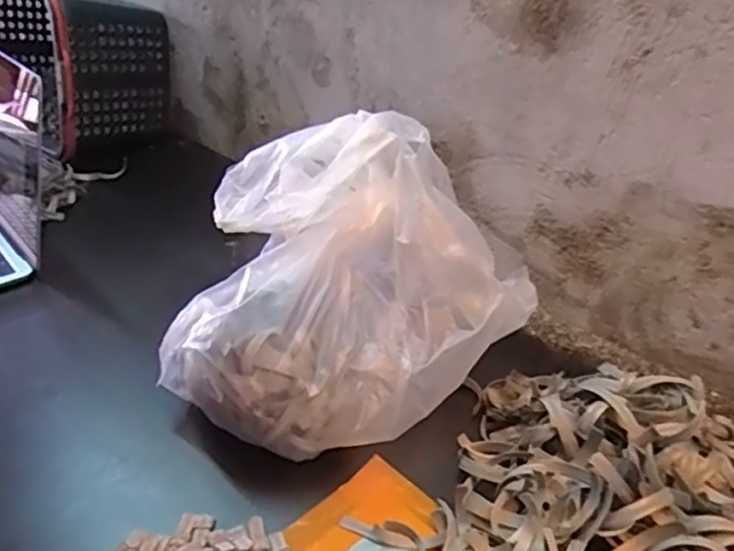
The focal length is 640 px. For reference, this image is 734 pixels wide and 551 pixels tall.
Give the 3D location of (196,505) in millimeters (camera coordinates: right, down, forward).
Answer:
(-125, 169, 472)

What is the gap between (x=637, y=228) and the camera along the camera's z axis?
0.552 metres

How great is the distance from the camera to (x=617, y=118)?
1.741ft

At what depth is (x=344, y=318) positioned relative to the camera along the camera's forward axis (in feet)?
1.622

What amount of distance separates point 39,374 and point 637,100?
568mm

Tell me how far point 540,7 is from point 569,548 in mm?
425

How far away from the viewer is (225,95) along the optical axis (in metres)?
1.007

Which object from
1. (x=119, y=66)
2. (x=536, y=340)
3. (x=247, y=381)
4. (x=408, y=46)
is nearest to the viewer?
(x=247, y=381)

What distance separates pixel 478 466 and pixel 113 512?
0.259 meters

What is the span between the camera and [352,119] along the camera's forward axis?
0.533 metres

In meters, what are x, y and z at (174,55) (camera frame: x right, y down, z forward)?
(-0.326, -0.374, 1.094)

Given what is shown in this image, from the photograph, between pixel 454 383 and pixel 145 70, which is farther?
pixel 145 70

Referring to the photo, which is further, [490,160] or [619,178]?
[490,160]

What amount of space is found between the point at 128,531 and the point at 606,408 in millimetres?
335

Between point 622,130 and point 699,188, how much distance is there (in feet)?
0.256

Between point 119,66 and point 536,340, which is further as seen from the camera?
point 119,66

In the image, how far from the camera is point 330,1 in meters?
0.739

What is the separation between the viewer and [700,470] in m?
0.409

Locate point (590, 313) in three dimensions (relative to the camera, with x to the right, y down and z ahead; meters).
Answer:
(0.219, 0.037, 0.624)

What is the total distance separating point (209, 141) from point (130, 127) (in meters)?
0.141

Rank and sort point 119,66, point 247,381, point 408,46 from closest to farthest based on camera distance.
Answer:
point 247,381, point 408,46, point 119,66

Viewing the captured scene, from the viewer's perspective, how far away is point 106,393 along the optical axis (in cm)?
55.7

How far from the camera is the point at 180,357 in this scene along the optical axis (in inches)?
20.85
